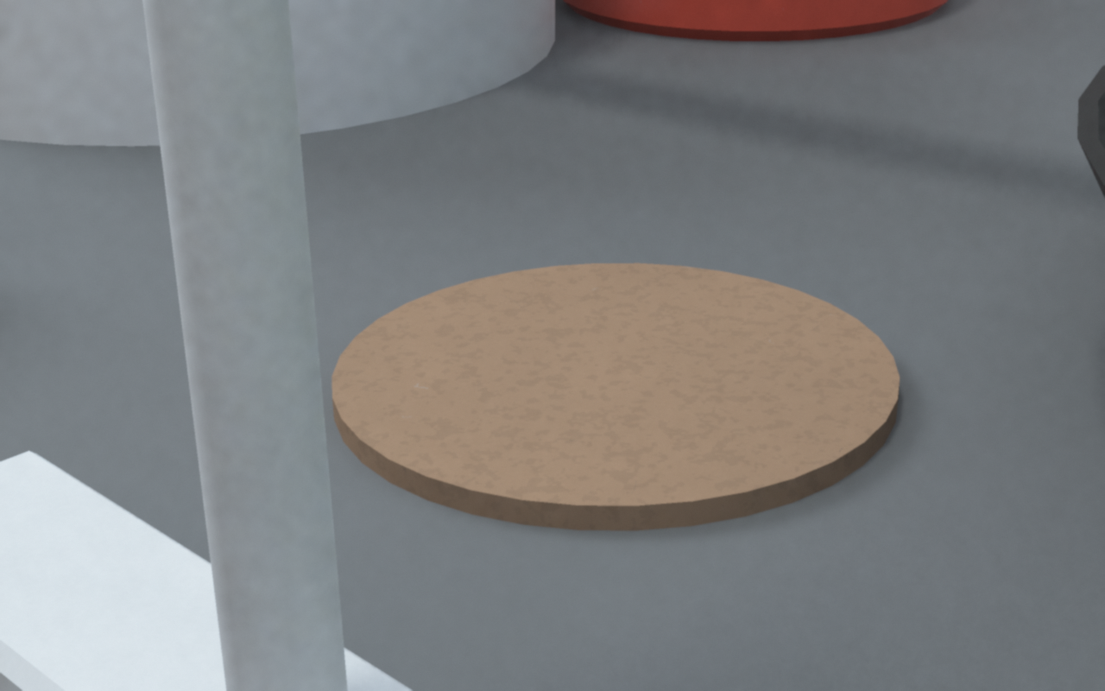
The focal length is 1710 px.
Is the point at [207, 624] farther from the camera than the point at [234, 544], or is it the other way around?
The point at [207, 624] is further.
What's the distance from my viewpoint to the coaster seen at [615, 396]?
Around 268 mm.
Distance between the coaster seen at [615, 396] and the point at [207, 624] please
Looks like 90 mm.
